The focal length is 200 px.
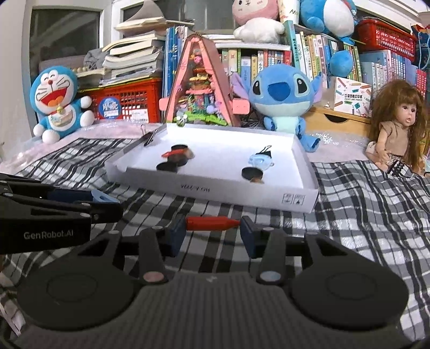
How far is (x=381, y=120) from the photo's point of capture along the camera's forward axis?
1.156ft

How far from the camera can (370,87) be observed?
384 mm

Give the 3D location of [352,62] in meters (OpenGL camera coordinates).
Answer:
(0.371, 0.286, -0.374)

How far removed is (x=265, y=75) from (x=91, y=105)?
0.565m

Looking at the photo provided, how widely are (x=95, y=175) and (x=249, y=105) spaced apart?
1.138 feet

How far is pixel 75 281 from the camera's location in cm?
4.5

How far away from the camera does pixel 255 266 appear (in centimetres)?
16.3

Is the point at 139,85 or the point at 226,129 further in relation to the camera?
the point at 139,85

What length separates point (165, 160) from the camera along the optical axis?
0.342m

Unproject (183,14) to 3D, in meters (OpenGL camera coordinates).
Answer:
(-0.123, 0.668, -0.657)

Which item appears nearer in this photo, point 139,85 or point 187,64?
point 187,64

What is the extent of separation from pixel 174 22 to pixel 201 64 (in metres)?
0.245

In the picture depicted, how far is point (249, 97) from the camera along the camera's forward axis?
0.427m

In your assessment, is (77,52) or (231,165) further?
(77,52)

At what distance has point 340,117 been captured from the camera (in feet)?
1.451

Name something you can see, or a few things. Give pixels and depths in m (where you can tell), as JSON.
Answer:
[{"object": "red clip", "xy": [212, 222]}, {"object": "black binder clip", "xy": [149, 138], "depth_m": 0.379}, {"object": "pink toy house", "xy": [200, 89], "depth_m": 0.423}, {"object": "blue cat plush", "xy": [58, 102], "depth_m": 0.444}, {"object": "pale blue clip", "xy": [260, 160], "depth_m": 0.328}, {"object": "doll", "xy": [398, 126]}]

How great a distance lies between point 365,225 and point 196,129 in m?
0.374

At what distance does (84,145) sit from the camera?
1.359ft
